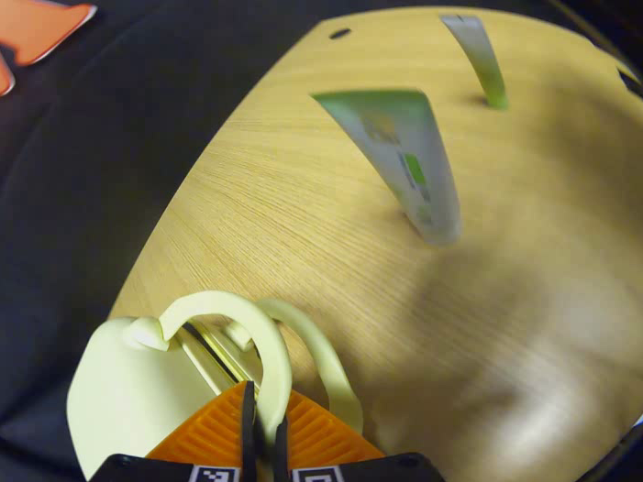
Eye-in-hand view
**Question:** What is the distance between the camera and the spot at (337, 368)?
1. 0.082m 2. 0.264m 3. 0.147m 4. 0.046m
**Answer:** 3

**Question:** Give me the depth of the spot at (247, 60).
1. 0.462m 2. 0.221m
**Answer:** 1

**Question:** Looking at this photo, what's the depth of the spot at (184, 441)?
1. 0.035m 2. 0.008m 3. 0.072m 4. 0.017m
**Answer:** 3

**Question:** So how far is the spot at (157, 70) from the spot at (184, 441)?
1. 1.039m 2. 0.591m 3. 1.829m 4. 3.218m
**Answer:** 2

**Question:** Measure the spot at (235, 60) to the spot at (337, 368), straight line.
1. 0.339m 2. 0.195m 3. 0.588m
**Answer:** 3

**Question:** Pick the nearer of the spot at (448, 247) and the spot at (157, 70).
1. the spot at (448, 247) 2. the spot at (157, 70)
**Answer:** 1

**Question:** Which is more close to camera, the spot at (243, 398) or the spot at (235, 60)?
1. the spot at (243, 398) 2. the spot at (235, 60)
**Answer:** 1

